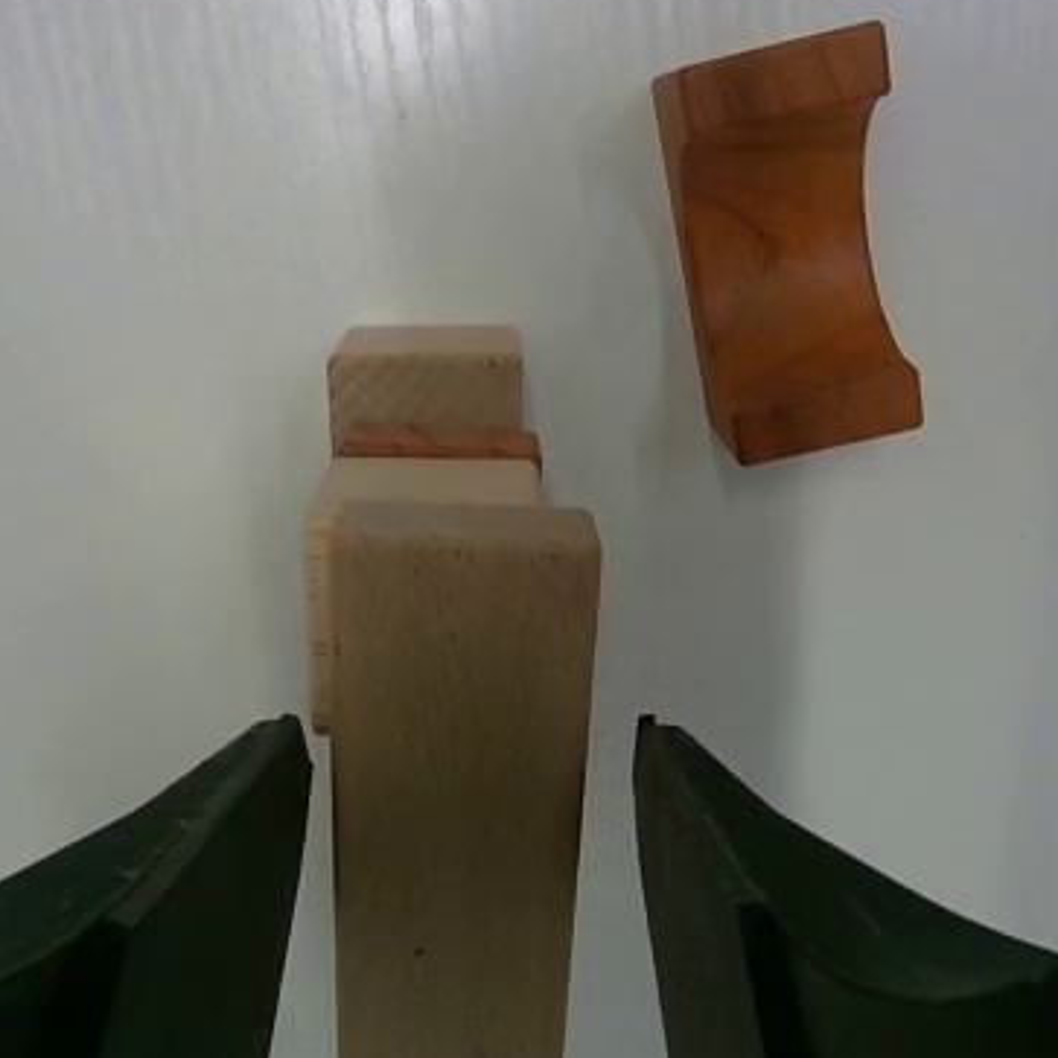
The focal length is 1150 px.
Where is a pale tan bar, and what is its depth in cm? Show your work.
Position in the image: (464, 846)
Endpoints: (336, 827), (578, 827)
Size in the image = 578 − 336 = 242 px
Actual size ≈ 2.9 cm
Distance = focal length × actual size ÷ size in the image = 1150 × 2.9 ÷ 242 = 13.8 cm
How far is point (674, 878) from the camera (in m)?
0.114
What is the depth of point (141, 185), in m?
0.191
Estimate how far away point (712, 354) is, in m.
0.189
